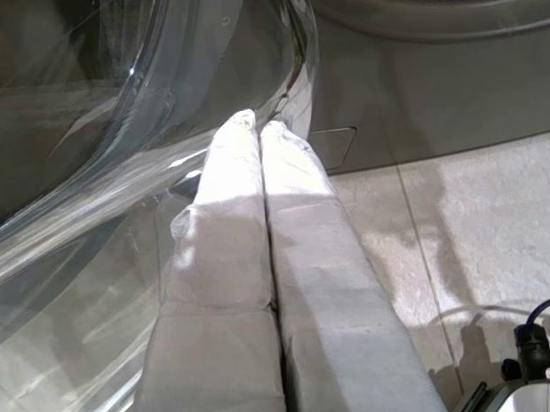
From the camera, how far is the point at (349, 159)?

Depth: 749 millimetres.

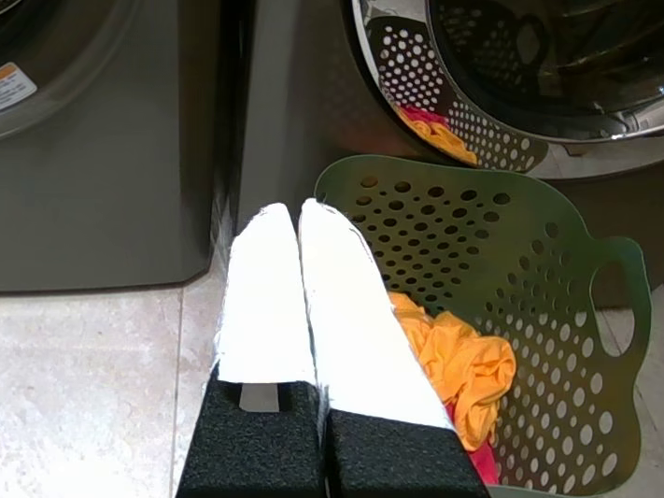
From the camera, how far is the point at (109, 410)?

Depth: 754 millimetres.

